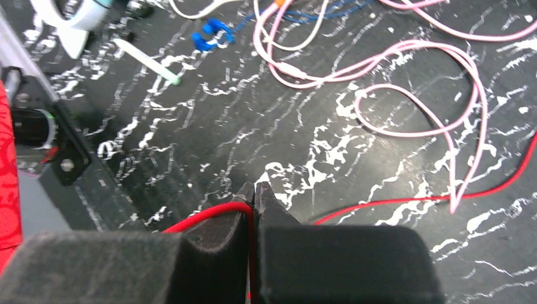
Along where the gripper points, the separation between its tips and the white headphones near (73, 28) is 0.325 metres.
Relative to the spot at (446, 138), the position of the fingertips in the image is lower.
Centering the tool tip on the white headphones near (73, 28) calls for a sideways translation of 0.278 metres left.
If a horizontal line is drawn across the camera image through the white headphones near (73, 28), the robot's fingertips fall below it.
